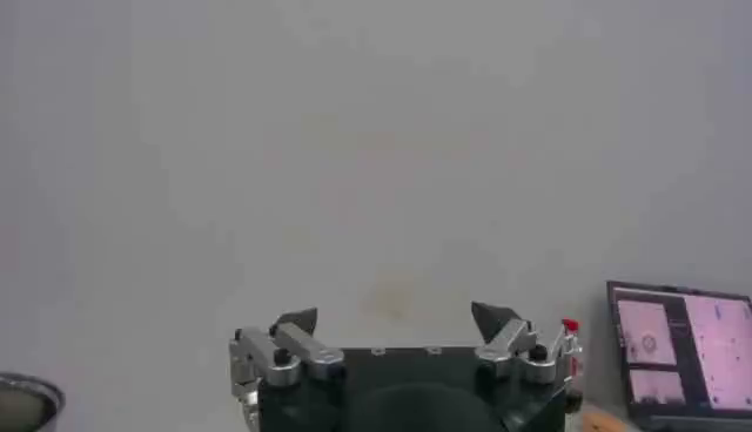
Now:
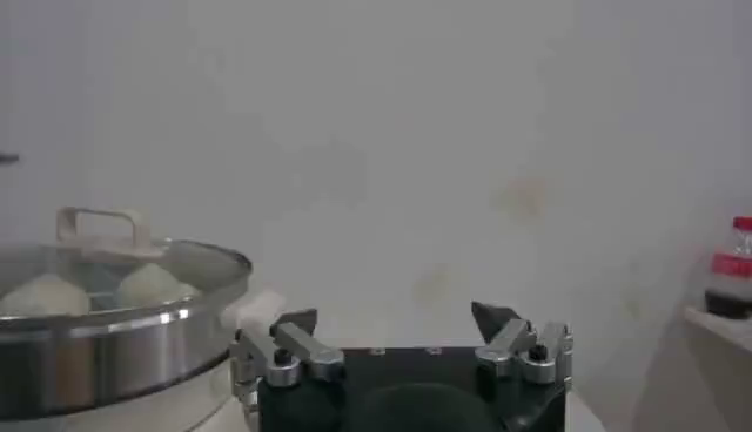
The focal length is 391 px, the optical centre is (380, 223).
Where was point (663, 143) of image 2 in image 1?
[506, 252]
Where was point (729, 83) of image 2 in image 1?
[549, 205]
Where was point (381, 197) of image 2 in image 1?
[248, 301]
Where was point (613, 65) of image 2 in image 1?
[462, 184]
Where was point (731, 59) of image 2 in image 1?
[549, 186]
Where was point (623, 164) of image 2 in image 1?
[475, 270]
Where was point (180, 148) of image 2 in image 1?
[13, 246]
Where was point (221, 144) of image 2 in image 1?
[68, 244]
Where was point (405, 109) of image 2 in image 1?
[276, 215]
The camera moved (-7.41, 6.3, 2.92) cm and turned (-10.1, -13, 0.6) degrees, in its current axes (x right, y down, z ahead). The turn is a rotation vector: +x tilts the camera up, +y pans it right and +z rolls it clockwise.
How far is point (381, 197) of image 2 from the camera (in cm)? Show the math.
In image 1: (248, 301)
Lens distortion: small
Without the rotation = (248, 301) rotated by (10.1, 13, -0.6) degrees = (343, 230)
Parallax in x = 343 - 381 = -38 px
Pixels from centre = 343 - 380 = -37 px
Depth = (focal length * move right - pixels from centre * move ahead) / parallax = (391 * (-7.41) - (-37) * 2.92) / (-38) = (-2897.31 - (-108.04)) / (-38) = -2789.27 / (-38) = 73.4 cm
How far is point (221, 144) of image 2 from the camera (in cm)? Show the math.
In image 1: (68, 244)
Lens distortion: small
Without the rotation = (68, 244) rotated by (10.1, 13, -0.6) degrees = (192, 179)
Parallax in y = 179 - 144 = 35 px
Pixels from centre = 179 - 223 = -44 px
Depth = (focal length * move down - pixels from centre * move ahead) / parallax = (391 * 6.3 - (-44) * 2.92) / 35 = (2463.3 - (-128.48)) / 35 = 2591.78 / 35 = 74.1 cm
